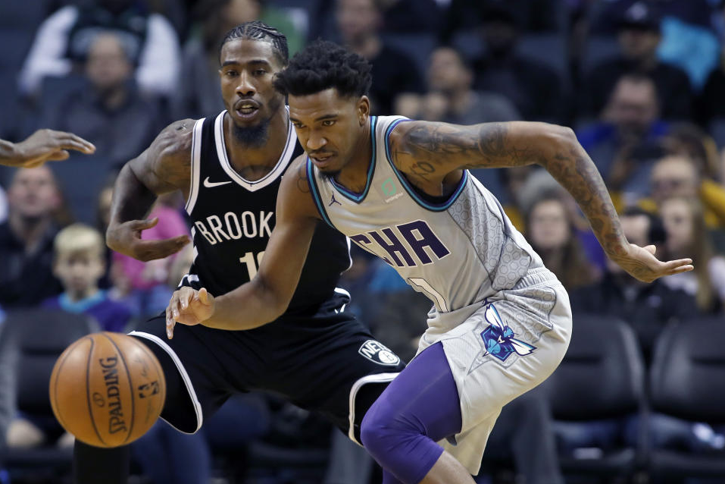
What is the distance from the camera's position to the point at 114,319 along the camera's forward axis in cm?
1318

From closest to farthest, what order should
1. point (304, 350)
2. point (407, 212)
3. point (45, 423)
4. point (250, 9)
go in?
point (407, 212), point (304, 350), point (45, 423), point (250, 9)

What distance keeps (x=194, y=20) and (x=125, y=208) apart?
34.5ft

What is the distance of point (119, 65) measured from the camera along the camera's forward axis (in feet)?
52.8

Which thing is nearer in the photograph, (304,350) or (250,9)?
(304,350)

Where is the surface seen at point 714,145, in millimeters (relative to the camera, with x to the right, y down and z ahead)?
(2940, -806, 16627)

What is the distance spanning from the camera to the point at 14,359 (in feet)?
41.6

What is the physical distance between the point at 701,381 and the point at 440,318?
4913mm

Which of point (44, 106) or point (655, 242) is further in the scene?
point (44, 106)

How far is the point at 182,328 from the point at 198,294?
61.4 inches

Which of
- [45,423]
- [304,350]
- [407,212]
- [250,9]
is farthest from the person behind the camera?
[250,9]

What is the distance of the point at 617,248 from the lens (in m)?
7.29

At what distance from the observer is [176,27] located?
1917 centimetres

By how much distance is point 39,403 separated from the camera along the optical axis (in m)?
12.8

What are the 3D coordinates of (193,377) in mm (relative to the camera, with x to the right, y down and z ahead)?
(-746, 597, 8804)

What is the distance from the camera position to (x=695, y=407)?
12453mm

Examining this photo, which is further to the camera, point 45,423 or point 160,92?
point 160,92

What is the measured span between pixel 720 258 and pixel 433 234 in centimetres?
643

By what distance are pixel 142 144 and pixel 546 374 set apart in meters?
8.55

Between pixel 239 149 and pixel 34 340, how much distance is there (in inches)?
179

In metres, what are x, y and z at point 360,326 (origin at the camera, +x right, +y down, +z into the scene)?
(-0.01, 0.40, 9.35)

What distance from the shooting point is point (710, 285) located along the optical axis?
527 inches

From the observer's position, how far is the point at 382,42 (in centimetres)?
1777
